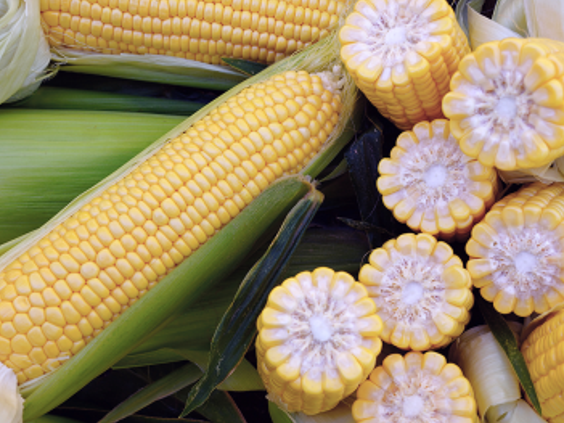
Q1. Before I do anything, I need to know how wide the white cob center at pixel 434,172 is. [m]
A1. I'd estimate 0.030m.

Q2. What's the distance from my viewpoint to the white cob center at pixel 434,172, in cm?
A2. It's 33.1cm away.

